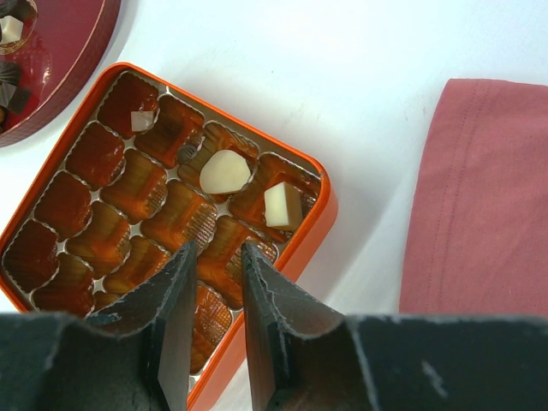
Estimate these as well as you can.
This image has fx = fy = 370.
The photo shows the orange box seen at (144,196), relative to the chocolate seen at (13,96), on the right.
In this picture, the red plate seen at (58,50) is positioned, with respect to the orange box seen at (144,196), to the left.
Considering only the image's vertical axis, the way the chocolate seen at (13,96) lies from the orange box seen at (144,196) is up.
Sliding the orange box seen at (144,196) over to the red plate seen at (58,50) would move it in the image in this vertical direction: up.
